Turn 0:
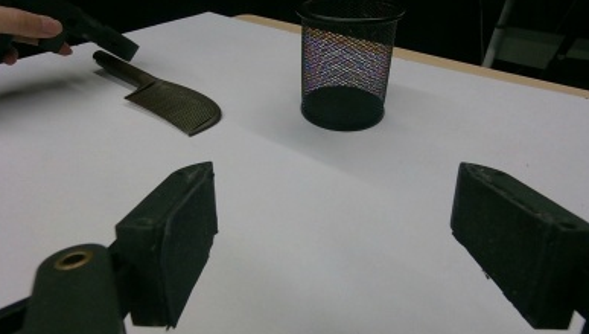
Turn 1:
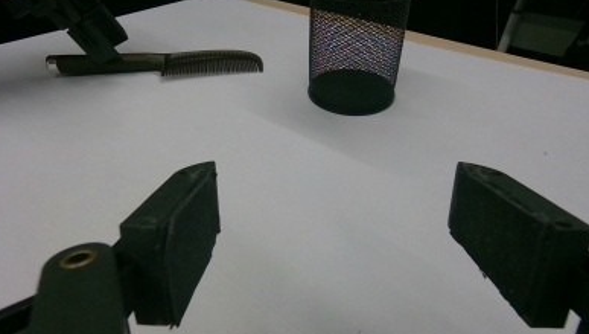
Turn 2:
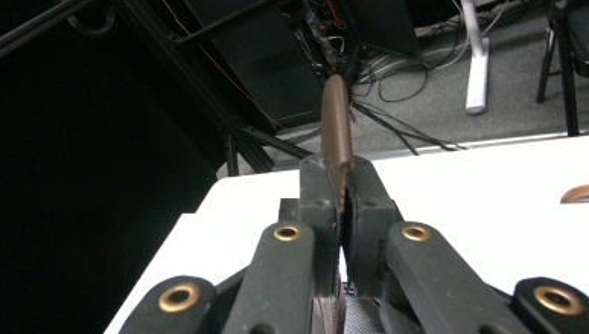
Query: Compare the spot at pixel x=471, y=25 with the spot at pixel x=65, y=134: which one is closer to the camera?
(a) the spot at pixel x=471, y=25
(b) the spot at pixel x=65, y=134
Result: b
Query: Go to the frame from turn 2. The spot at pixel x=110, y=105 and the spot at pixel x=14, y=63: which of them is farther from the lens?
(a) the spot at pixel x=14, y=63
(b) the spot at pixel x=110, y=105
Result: b
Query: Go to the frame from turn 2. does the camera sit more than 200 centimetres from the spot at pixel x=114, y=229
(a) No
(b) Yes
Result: a
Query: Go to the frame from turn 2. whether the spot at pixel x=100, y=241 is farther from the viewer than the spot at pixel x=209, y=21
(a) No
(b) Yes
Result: a
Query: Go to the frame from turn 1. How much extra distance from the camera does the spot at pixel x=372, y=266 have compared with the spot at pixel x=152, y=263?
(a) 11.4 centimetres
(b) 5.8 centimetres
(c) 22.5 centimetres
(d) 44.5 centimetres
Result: a
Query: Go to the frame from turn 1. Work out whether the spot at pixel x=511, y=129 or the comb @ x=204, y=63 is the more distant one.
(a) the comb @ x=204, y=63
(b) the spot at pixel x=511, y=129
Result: a
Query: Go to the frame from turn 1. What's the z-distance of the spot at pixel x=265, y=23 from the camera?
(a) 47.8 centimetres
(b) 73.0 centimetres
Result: a
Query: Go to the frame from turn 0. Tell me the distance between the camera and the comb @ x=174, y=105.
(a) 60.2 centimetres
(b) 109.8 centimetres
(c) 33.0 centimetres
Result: c
